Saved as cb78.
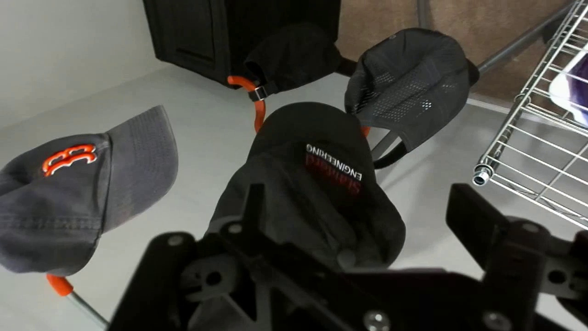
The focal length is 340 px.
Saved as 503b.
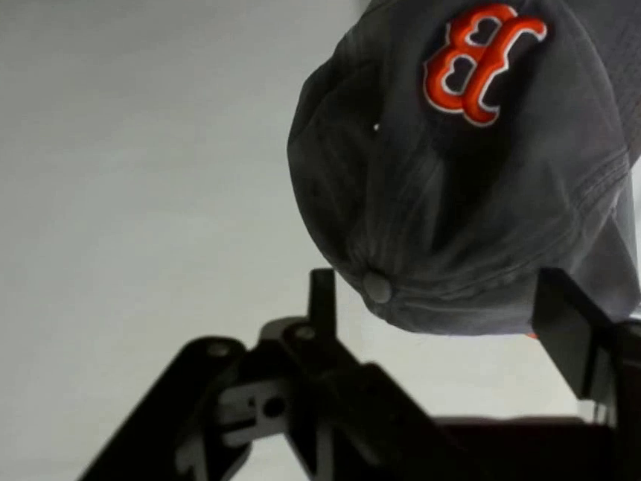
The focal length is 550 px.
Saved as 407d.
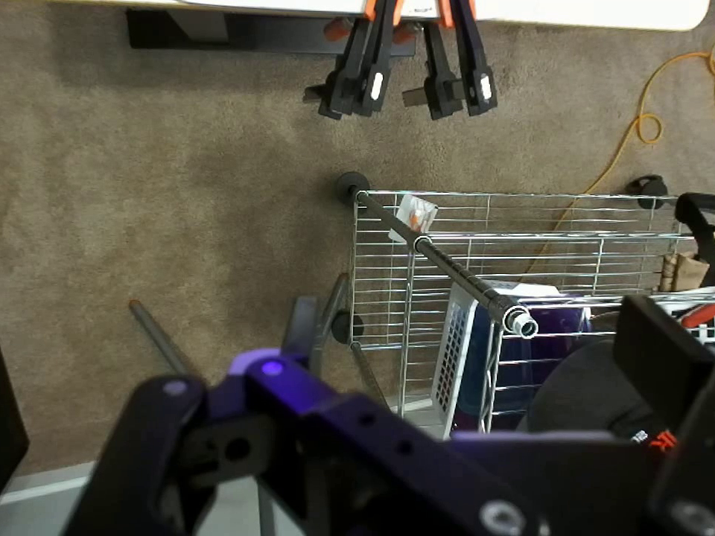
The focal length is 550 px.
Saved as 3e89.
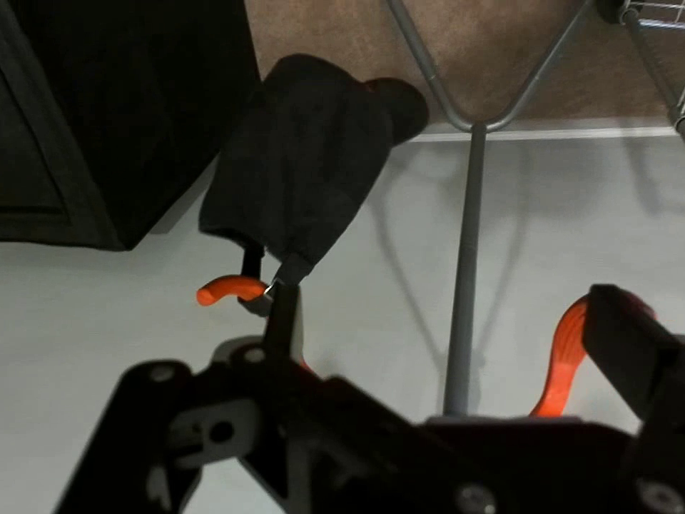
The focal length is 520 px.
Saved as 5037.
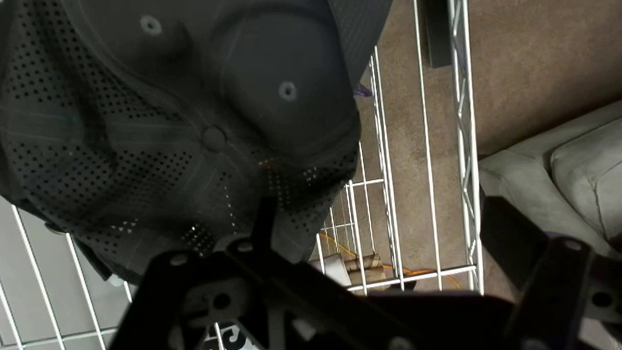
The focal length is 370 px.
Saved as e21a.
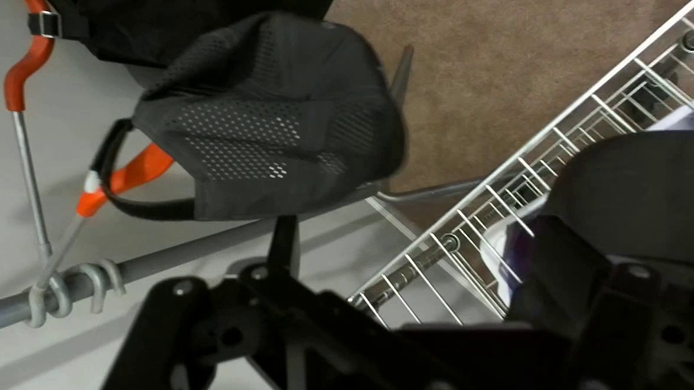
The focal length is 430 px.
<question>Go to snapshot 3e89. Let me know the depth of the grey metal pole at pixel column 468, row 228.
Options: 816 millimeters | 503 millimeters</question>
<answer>816 millimeters</answer>
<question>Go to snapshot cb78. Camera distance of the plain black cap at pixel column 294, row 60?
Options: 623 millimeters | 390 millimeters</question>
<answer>623 millimeters</answer>
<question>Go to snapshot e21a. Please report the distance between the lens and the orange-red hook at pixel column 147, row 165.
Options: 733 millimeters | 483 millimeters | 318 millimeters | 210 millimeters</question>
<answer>318 millimeters</answer>
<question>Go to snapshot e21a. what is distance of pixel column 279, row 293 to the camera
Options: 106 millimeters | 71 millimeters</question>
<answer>106 millimeters</answer>
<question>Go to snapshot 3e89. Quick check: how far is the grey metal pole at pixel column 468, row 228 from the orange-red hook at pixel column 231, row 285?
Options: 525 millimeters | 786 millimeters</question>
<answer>525 millimeters</answer>
